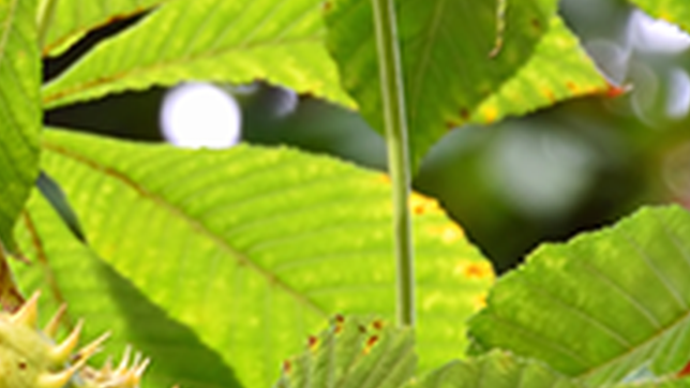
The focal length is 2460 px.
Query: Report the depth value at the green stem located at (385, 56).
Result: The green stem located at (385, 56) sits about 538 mm away.
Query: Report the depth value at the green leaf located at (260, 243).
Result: The green leaf located at (260, 243) sits about 624 mm away.
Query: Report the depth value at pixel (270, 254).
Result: Pixel (270, 254) sits about 623 mm away.
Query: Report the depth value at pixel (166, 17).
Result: Pixel (166, 17) sits about 656 mm away.
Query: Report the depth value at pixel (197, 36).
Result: Pixel (197, 36) sits about 656 mm away.
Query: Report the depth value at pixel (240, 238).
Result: Pixel (240, 238) sits about 627 mm away.
